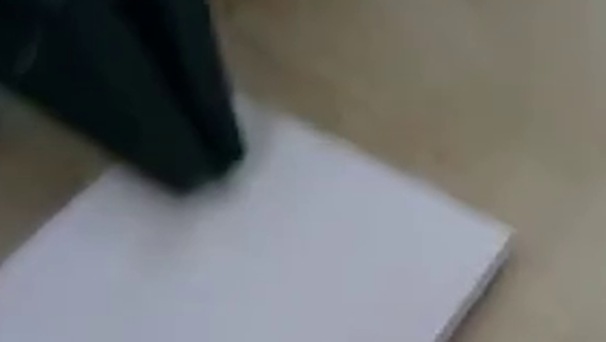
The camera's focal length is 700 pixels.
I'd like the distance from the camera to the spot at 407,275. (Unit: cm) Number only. 13.6
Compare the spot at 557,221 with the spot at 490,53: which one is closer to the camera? spot at 557,221
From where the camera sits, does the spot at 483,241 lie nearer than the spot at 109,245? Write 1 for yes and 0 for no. 1
